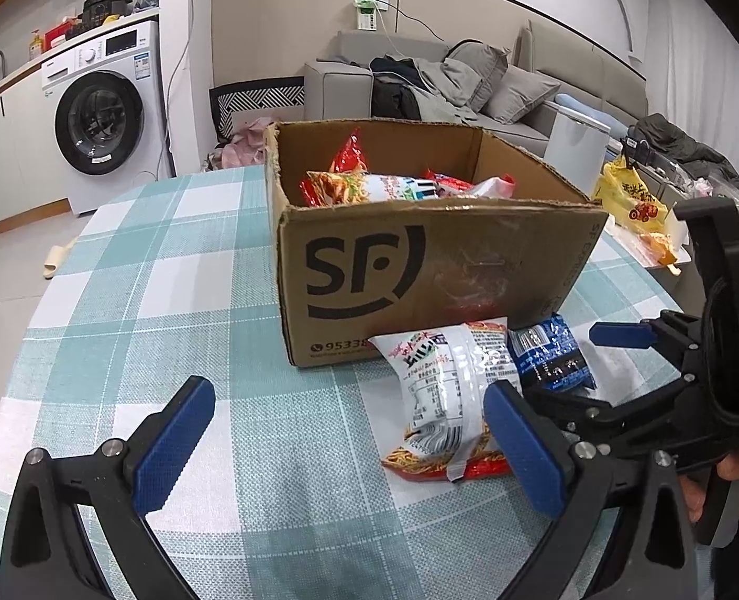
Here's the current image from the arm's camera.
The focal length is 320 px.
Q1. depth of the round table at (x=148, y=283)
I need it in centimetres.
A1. ~22.7 centimetres

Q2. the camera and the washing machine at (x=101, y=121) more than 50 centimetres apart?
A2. yep

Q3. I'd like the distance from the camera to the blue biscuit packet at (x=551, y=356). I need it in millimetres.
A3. ~172 millimetres

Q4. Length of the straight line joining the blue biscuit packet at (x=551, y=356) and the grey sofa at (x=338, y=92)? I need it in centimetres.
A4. ~112.6 centimetres

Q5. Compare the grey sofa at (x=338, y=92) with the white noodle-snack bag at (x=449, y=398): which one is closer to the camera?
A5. the white noodle-snack bag

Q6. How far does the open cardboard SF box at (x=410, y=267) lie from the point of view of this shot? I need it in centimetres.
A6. ~14.6 centimetres

